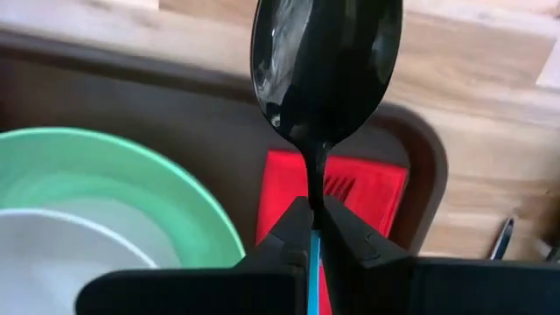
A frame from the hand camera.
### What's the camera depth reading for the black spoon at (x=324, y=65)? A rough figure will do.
It's 85 millimeters away.

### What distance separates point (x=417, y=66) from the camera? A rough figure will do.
Maybe 218 millimeters.

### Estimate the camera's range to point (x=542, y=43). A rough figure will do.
Close to 214 millimeters.

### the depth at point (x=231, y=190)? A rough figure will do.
That's 246 millimeters.

